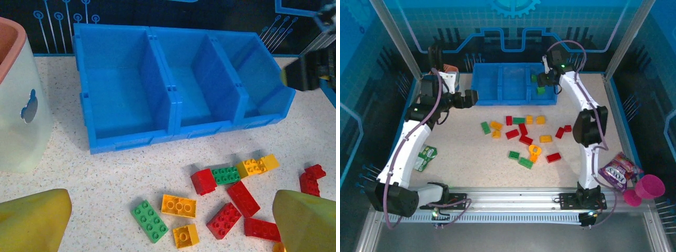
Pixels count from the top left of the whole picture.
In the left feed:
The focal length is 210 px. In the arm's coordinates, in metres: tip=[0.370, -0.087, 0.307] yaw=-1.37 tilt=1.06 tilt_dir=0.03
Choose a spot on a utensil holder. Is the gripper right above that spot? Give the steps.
Utensil holder: pixel (18, 105)
Spot straight below the gripper: (119, 237)
Offset right in the picture ≈ -0.149 m
Offset up in the picture ≈ 0.128 m
Picture right, in the arm's axes = (cos(yaw), sin(yaw)) = (cos(-1.37), sin(-1.37)) = (0.199, -0.980)
Picture up, in the arm's axes = (-sin(yaw), cos(yaw)) = (0.980, 0.199)
Move = offset right * picture right + offset up * picture up = -0.149 * (0.199, -0.980) + 0.128 * (0.980, 0.199) = (0.096, 0.171) m
New position = tip + move = (0.370, -0.087) + (0.096, 0.171) = (0.466, 0.084) m
Distance to move = sqrt(0.096^2 + 0.171^2) = 0.196 m
Lined up (within 0.02 m)? 0.196 >= 0.02, so no
